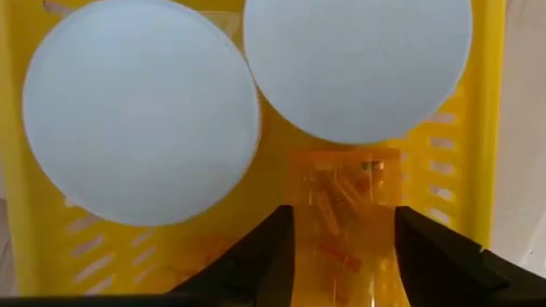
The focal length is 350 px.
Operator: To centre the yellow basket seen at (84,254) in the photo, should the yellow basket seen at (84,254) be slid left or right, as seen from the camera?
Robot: right
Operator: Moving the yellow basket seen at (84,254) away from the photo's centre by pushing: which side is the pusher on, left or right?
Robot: right
